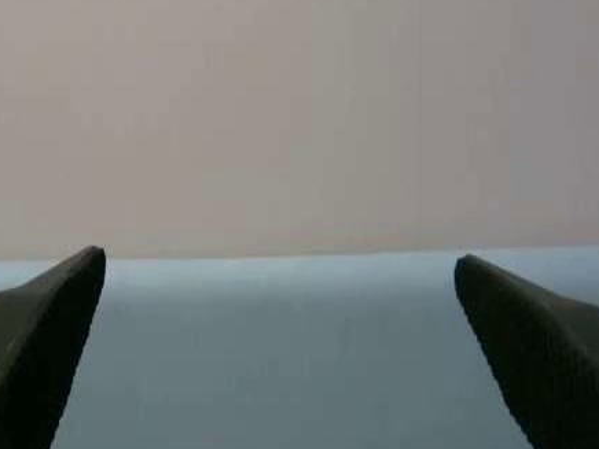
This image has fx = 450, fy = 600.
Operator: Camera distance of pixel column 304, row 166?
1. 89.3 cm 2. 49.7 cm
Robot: 2
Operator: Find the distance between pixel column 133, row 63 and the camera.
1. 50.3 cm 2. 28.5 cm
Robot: 1
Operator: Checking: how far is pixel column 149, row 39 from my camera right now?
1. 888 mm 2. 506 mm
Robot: 2
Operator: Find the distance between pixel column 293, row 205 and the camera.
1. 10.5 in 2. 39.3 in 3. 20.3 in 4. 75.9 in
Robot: 3
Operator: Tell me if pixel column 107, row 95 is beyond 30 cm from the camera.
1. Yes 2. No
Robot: 1
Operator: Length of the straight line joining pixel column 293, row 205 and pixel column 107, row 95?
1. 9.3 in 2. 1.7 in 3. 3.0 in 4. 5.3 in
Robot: 1
